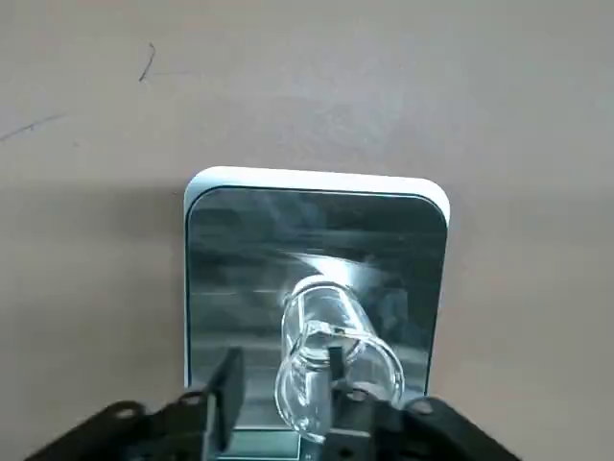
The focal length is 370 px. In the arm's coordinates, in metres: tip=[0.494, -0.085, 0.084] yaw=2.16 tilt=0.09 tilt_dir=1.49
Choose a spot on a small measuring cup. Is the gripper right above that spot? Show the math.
Small measuring cup: pixel (309, 377)
Where the gripper would land: (287, 358)
Offset right in the picture ≈ 0.009 m
Offset up in the picture ≈ -0.005 m
Picture right, in the arm's axes = (cos(yaw), sin(yaw)) = (cos(2.16), sin(2.16)) = (-0.556, 0.831)
Picture up, in the arm's axes = (-sin(yaw), cos(yaw)) = (-0.831, -0.556)
Move = offset right * picture right + offset up * picture up = 0.009 * (-0.556, 0.831) + (-0.005) * (-0.831, -0.556) = (-0.001, 0.010) m
Goal = tip + move = (0.494, -0.085) + (-0.001, 0.010) = (0.493, -0.075) m
Distance to move = sqrt((-0.001)^2 + 0.010^2) = 0.010 m
Lined up (within 0.02 m)? 0.010 < 0.02, so yes
